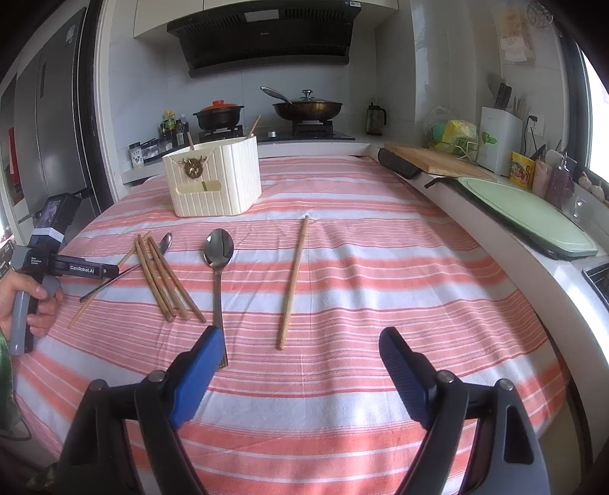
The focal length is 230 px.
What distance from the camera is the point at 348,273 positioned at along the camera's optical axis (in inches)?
10.02

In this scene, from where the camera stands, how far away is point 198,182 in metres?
0.36

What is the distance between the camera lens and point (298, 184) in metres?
0.49

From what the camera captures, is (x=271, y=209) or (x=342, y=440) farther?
(x=271, y=209)

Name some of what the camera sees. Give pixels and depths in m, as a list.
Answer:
- lone chopstick (293, 281): 0.247 m

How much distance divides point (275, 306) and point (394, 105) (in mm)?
1174

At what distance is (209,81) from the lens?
98.7 centimetres

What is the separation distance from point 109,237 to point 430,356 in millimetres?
569

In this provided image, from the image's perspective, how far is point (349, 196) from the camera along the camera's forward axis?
44.4 cm

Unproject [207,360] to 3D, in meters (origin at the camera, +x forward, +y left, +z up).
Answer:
(0.086, 0.039, -0.040)

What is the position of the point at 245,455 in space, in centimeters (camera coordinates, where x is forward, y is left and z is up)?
(10.7, 3.5, -12.1)

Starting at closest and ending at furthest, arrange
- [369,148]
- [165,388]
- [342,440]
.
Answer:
1. [165,388]
2. [342,440]
3. [369,148]

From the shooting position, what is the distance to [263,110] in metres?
1.13

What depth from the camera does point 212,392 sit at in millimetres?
147

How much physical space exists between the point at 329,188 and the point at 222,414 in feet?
1.46

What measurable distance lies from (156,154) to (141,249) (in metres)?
0.85

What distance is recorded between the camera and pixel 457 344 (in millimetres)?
167

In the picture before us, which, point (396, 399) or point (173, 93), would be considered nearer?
point (396, 399)
